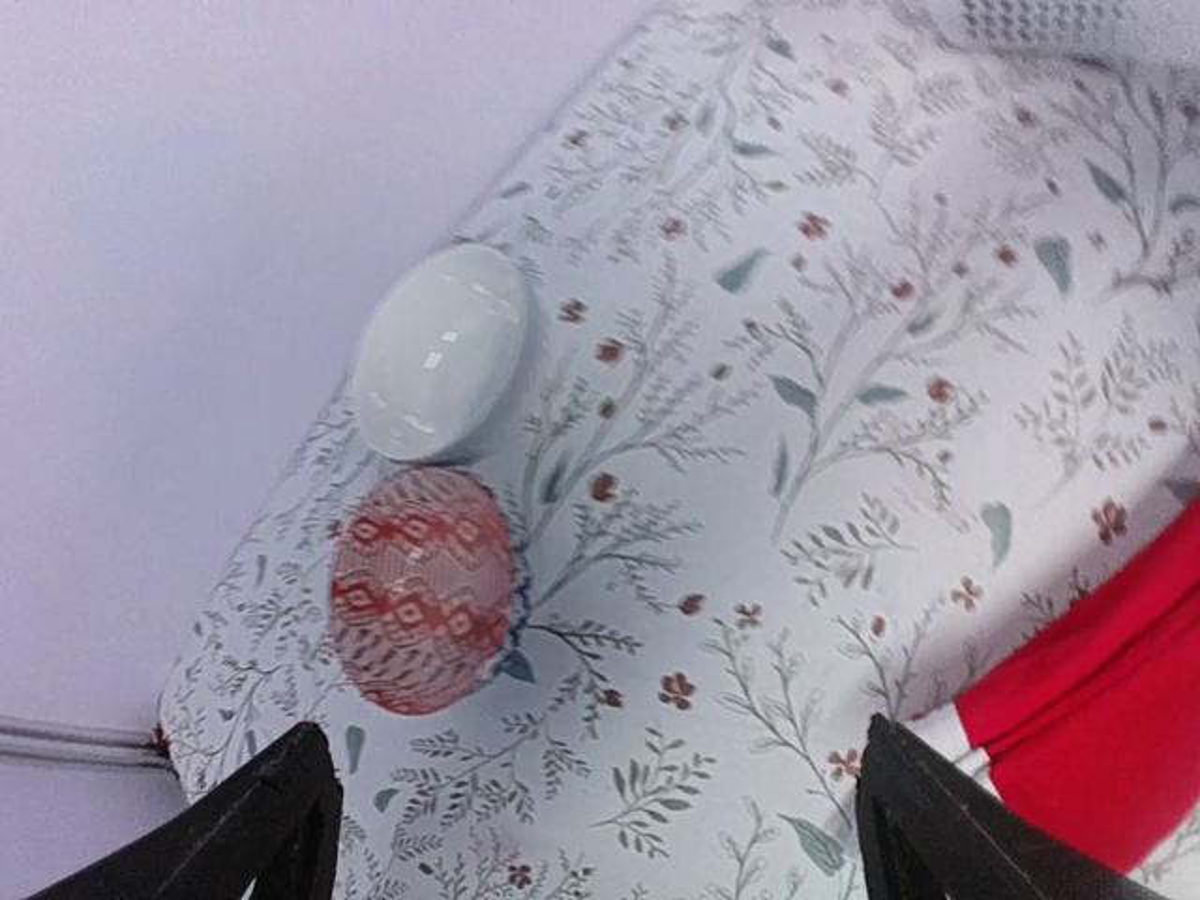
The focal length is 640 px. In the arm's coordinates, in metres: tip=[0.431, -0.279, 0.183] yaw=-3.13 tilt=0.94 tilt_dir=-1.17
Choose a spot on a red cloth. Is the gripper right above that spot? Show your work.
Red cloth: pixel (1084, 722)
Where the gripper would land: (795, 715)
Gap right in the image ≈ 0.110 m
Gap up in the image ≈ -0.015 m
Image right, in the arm's axes = (cos(yaw), sin(yaw)) = (cos(-3.13), sin(-3.13)) = (-1.000, -0.012)
Image up, in the arm's axes = (-sin(yaw), cos(yaw)) = (0.012, -1.000)
Move = gap right * image right + gap up * image up = 0.110 * (-1.000, -0.012) + (-0.015) * (0.012, -1.000) = (-0.110, 0.014) m
Goal = tip + move = (0.431, -0.279) + (-0.110, 0.014) = (0.321, -0.265) m
Length of the move = sqrt((-0.110)^2 + 0.014^2) = 0.111 m
Lined up (within 0.02 m)? 0.111 >= 0.02, so no
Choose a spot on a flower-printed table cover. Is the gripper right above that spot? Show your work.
Flower-printed table cover: pixel (855, 404)
Where the gripper would land: (795, 715)
Gap right in the image ≈ 0.040 m
Gap up in the image ≈ 0.130 m
Image right, in the arm's axes = (cos(yaw), sin(yaw)) = (cos(-3.13), sin(-3.13)) = (-1.000, -0.012)
Image up, in the arm's axes = (-sin(yaw), cos(yaw)) = (0.012, -1.000)
Move = gap right * image right + gap up * image up = 0.040 * (-1.000, -0.012) + 0.130 * (0.012, -1.000) = (-0.038, -0.130) m
Goal = tip + move = (0.431, -0.279) + (-0.038, -0.130) = (0.393, -0.409) m
Length of the move = sqrt((-0.038)^2 + (-0.130)^2) = 0.135 m
Lined up (within 0.02 m)? 0.135 >= 0.02, so no
